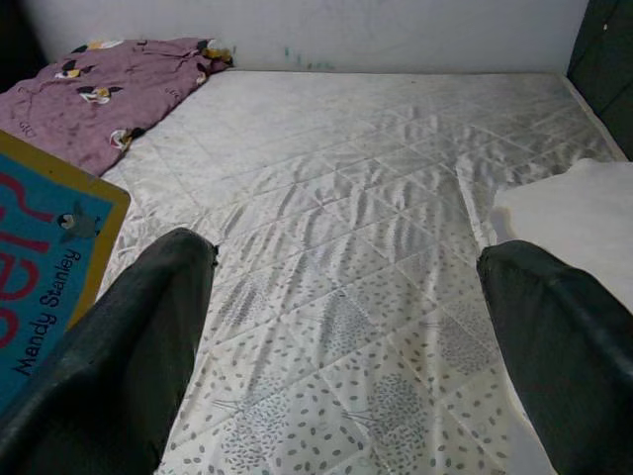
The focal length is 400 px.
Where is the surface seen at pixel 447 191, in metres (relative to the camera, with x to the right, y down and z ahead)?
(0.246, -0.081, 0.753)

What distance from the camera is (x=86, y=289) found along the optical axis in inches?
9.09

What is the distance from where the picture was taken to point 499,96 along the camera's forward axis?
1046 mm

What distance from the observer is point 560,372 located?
0.07 meters

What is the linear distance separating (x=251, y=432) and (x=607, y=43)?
1.07 metres

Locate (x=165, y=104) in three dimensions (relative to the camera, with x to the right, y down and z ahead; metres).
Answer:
(-0.427, -0.370, 1.145)

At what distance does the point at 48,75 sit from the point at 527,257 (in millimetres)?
1650

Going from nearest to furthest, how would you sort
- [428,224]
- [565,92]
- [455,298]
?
[455,298]
[428,224]
[565,92]

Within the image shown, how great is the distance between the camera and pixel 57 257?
0.22 meters

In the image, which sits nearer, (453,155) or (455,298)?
(455,298)

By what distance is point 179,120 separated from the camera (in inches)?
42.74

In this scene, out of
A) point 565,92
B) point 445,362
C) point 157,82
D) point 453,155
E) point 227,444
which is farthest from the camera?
point 157,82

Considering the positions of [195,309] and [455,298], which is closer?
[195,309]

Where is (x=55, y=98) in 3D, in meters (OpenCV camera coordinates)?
(-0.772, -0.405, 1.198)

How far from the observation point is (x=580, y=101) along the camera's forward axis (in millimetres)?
977

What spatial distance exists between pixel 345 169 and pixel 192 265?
769 mm

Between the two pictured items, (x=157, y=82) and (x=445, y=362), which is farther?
(x=157, y=82)

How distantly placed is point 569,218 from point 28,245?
50.6 cm

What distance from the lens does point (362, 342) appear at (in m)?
0.51

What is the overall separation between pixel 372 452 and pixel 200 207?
528 mm

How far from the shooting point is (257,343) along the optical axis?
51.8 cm

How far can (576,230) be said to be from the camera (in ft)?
1.44

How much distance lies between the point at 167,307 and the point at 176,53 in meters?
1.48
